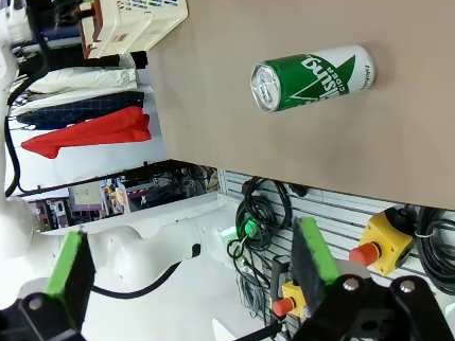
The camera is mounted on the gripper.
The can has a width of 5 cm.
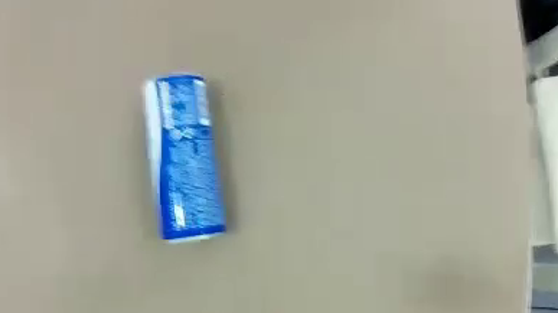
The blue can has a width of 5 cm.
